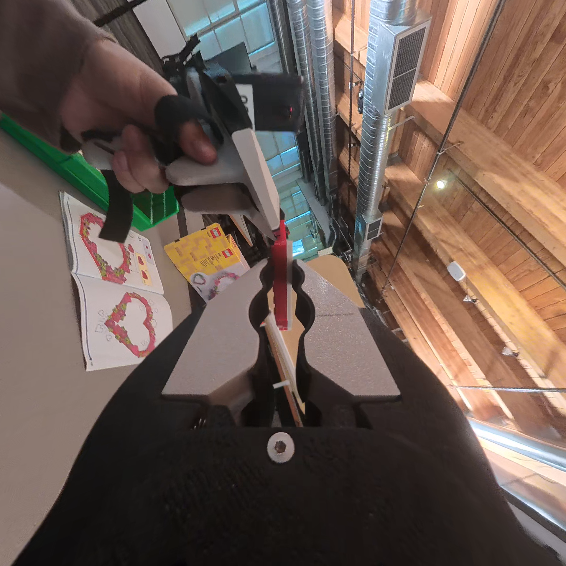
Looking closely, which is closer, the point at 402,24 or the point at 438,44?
the point at 402,24

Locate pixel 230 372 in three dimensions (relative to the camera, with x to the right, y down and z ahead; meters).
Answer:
(-0.016, 0.026, 0.070)

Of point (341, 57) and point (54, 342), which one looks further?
point (341, 57)

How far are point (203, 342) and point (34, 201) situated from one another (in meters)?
0.365

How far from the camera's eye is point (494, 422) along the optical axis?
438.7 cm

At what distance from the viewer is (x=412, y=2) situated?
1.947 meters

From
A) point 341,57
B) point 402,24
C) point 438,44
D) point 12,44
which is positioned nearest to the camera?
point 12,44

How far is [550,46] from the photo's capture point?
1.779 metres

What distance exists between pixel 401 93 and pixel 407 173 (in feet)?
5.657

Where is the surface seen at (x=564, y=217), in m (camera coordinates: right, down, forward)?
(2.330, -0.541, 1.968)

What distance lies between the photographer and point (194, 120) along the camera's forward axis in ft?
0.473

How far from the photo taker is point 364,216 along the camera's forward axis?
4.457 metres

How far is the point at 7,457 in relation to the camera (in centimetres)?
18.2

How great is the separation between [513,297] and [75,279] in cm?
405.3

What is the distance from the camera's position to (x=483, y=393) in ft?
14.920

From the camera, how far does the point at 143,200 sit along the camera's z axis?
47.1cm

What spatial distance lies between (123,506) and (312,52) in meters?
5.733
